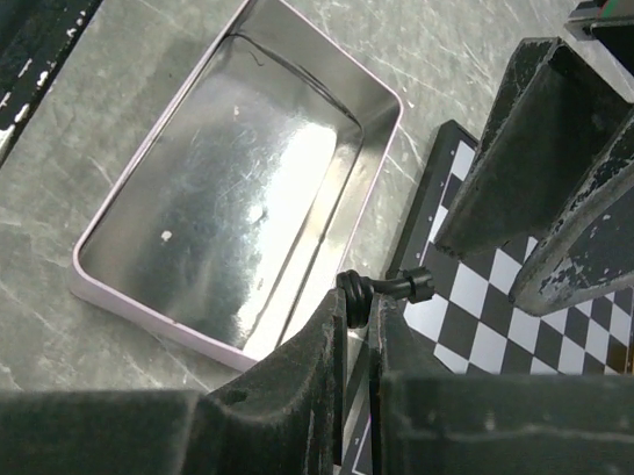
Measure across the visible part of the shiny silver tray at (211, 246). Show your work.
True size ≈ 13.0 cm
Opposite edges: (152, 129), (343, 255)
Size in pixels = √((343 - 152)² + (255 - 129)²) = 229 px
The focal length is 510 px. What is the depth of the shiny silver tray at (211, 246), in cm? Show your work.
Distance = focal length × true size / size in pixels = 510 × 13.0 / 229 = 29.0 cm
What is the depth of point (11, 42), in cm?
24.9
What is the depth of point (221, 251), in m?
0.287
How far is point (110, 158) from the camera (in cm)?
26.6
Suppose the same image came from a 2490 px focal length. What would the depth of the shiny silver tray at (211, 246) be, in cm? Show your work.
Distance = focal length × true size / size in pixels = 2490 × 13.0 / 229 = 141.4 cm
